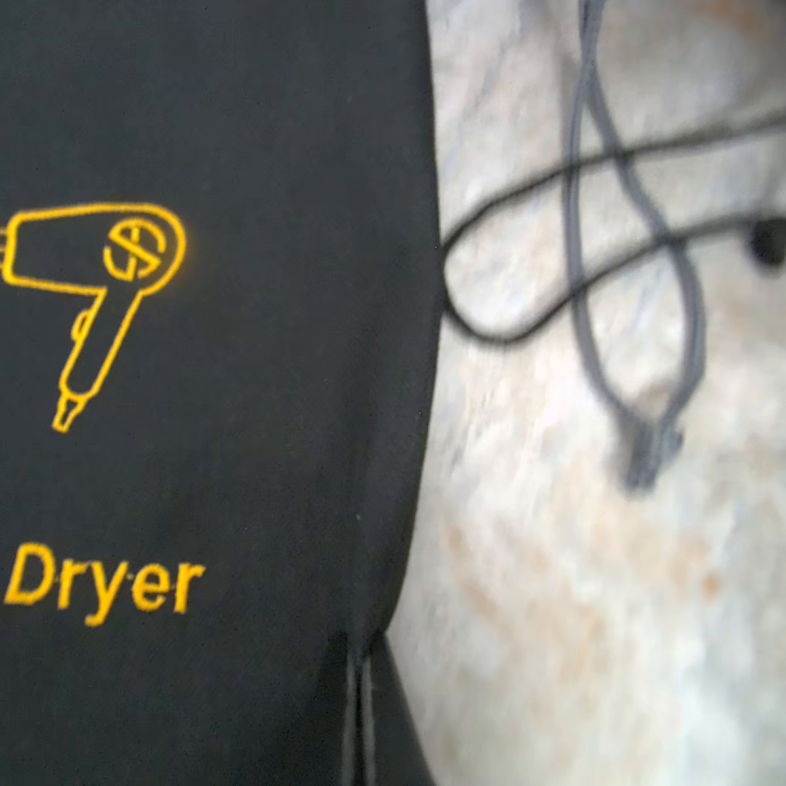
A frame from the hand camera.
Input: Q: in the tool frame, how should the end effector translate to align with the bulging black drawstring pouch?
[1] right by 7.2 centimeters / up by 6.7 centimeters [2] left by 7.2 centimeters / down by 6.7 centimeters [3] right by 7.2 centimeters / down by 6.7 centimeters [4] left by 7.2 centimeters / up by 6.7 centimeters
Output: [4] left by 7.2 centimeters / up by 6.7 centimeters
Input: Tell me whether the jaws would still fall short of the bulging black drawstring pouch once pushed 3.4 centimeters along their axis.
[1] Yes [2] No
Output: [1] Yes
